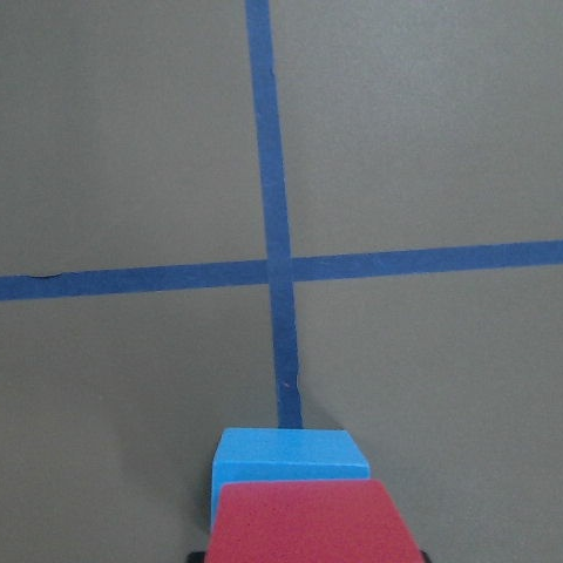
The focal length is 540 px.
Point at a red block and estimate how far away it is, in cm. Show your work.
Position in the image: (334, 521)
Opposite edges: (216, 521), (402, 521)
Span in the image = 402 - 216 = 186 px
Real span ~ 5.0 cm
Distance = focal length * real span / span in the image = 540 * 5.0 / 186 = 14.5 cm
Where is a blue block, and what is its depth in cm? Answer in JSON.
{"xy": [319, 462], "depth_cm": 17.6}
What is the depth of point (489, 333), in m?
0.23
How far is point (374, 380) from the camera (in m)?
0.23
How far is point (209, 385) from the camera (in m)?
0.22
